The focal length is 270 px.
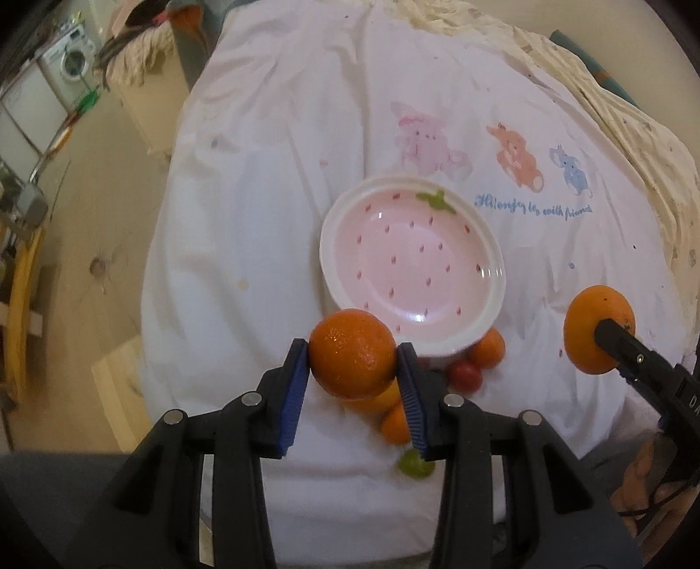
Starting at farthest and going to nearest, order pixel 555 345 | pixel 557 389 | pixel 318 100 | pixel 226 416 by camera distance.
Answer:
pixel 318 100
pixel 555 345
pixel 557 389
pixel 226 416

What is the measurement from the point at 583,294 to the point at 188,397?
1.038ft

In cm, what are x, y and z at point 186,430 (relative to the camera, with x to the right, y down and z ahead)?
(-5.0, 4.5, 6.1)

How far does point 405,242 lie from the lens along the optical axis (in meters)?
0.287

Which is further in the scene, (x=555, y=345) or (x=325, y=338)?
(x=555, y=345)

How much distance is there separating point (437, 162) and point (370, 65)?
22.8 centimetres

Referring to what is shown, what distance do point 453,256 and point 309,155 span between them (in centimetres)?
20.4

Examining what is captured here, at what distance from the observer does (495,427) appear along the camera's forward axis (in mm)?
66

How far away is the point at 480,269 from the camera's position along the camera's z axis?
0.279 metres

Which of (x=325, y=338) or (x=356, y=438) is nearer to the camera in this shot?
(x=325, y=338)

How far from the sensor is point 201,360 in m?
0.198

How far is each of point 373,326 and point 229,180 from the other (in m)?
0.225

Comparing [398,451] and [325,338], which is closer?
[325,338]

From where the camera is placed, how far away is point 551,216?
1.064ft

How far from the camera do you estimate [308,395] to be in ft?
0.701

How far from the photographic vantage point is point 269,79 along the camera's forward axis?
0.325 metres

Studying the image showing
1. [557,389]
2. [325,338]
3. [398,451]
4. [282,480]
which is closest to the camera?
[325,338]

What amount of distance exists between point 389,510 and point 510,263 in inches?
11.73

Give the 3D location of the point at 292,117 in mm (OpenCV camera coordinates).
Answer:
(-79, -214, 300)

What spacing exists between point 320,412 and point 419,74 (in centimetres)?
55.5

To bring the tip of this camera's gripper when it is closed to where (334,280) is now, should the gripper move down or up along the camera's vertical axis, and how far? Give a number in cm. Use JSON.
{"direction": "up", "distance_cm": 3.5}

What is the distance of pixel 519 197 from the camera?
1.061 ft

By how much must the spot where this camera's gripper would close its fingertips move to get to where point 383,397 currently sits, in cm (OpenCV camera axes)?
(2.4, 5.4, 6.0)

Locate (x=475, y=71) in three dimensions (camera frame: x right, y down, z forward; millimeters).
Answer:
(284, -482, 430)

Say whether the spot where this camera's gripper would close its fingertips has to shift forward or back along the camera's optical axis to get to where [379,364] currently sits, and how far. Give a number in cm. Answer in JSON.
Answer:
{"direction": "back", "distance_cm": 2.4}

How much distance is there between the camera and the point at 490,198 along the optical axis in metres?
0.314

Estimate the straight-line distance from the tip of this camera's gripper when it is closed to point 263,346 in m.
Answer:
0.113
